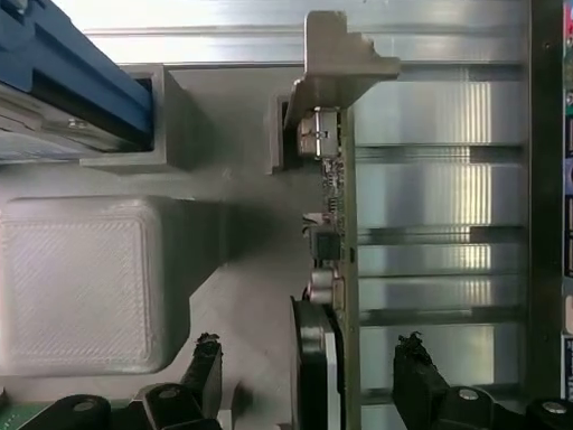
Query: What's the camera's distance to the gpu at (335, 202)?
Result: Approx. 13.6cm
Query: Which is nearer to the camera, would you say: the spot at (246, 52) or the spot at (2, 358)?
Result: The spot at (2, 358)
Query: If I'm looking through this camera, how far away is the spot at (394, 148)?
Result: Approx. 21.5cm
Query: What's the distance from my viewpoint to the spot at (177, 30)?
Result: Approx. 21.1cm
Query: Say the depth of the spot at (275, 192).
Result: Approx. 20.9cm
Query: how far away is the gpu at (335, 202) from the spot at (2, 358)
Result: Approx. 9.4cm
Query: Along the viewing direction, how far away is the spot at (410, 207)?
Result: Approx. 21.5cm
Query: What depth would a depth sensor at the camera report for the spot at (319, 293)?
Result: Approx. 14.0cm
